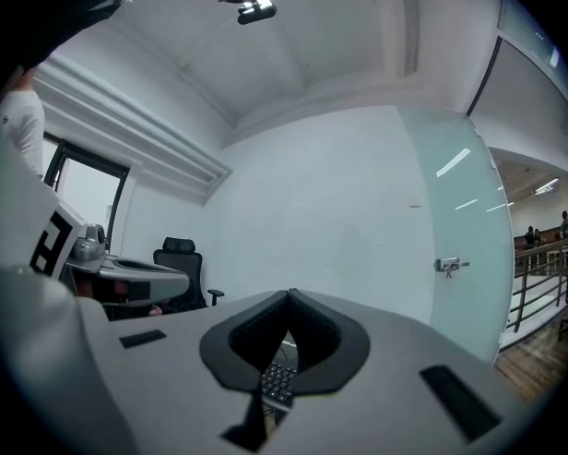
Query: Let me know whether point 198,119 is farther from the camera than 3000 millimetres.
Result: No
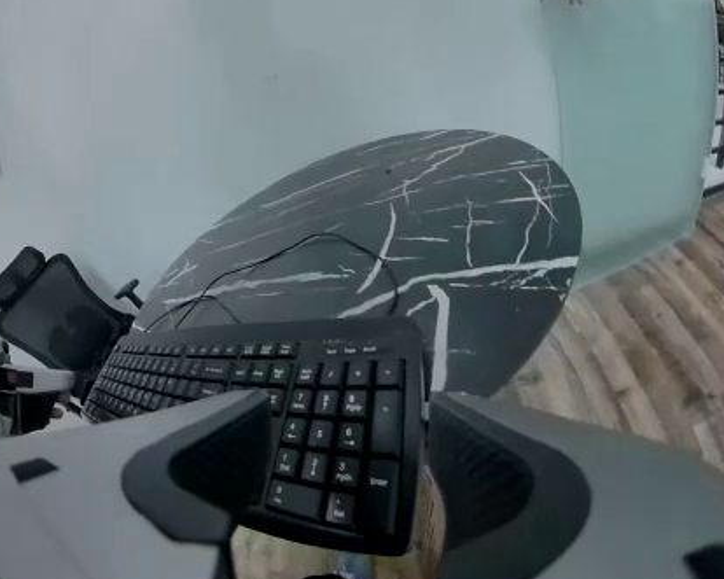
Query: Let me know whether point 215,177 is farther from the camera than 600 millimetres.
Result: Yes
